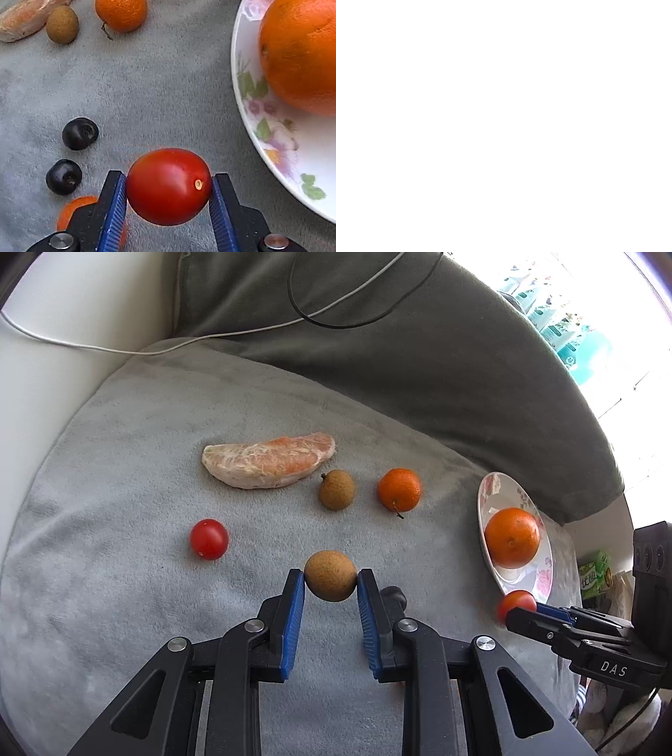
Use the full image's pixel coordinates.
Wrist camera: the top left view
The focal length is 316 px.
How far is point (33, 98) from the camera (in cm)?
23.8
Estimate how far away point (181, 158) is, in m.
0.117
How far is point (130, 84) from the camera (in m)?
0.208
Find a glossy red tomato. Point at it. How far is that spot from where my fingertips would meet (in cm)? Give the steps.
Where the fingertips would meet: at (166, 188), depth ~ 12.9 cm
Glossy red tomato: at (169, 187), depth ~ 10.9 cm
Ahead = object depth - fingertip depth = 10.9 - 12.9 = -2.0 cm
Right of the fingertips ~ 0.1 cm
Down from the fingertips ~ -0.6 cm
Distance = sqrt(ahead**2 + right**2 + down**2) = sqrt((-2.0)**2 + 0.1**2 + (-0.6)**2) = 2.1 cm
